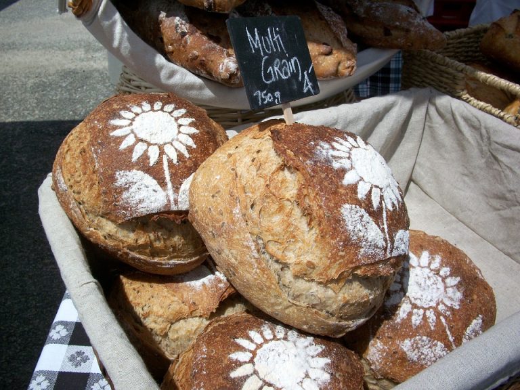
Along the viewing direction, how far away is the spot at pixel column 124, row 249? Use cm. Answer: The camera is 56.9 centimeters from the spot at pixel column 124, row 249.
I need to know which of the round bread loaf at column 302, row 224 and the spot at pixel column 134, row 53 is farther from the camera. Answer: the spot at pixel column 134, row 53
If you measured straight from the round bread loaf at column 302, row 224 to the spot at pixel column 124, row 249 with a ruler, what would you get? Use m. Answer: That's roughly 0.173 meters.
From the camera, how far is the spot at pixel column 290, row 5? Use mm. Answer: Close to 744 millimeters.
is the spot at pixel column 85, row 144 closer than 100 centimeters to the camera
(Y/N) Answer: Y
